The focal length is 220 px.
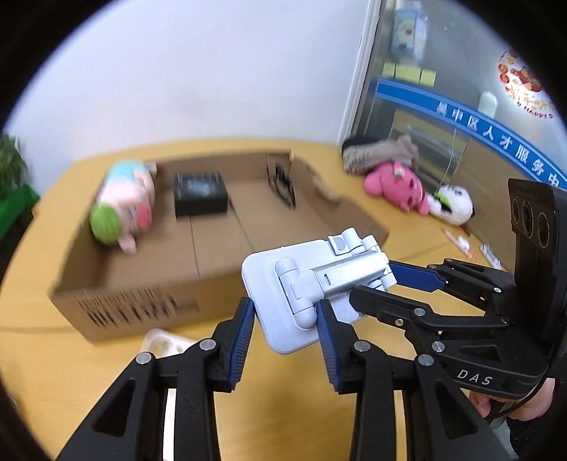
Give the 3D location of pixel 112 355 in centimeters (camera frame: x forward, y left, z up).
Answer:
(17.2, 20.4, -13.2)

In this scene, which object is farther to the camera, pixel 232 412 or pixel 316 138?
pixel 316 138

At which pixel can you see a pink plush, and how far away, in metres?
[393,188], 0.558 metres

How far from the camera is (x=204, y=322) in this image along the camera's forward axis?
238 mm

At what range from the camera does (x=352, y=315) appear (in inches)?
5.41

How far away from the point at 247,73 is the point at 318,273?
2.971 feet

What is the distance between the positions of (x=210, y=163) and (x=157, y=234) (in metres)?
0.212

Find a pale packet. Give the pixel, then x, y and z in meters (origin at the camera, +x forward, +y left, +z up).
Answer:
[163,344], at (0.203, 0.139, -0.114)

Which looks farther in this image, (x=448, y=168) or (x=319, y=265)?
(x=448, y=168)

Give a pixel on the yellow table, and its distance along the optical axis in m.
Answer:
(301, 408), 0.182 m

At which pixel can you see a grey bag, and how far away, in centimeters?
(379,153), 64.3 centimeters

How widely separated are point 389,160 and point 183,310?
2.372 feet

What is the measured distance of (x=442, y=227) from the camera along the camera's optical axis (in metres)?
0.564

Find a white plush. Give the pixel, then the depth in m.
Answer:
(453, 202), 0.545 m

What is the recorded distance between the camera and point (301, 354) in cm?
23.3

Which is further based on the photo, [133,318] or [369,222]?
[369,222]

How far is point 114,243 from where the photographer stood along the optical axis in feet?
0.859

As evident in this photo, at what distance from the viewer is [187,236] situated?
337 mm

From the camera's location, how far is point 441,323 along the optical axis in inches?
3.51

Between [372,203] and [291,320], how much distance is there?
1.768 ft

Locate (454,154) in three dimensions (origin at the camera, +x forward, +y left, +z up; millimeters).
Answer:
(621, -686, 365)

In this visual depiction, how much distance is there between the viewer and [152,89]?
0.556m

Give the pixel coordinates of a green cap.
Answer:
(107,225)
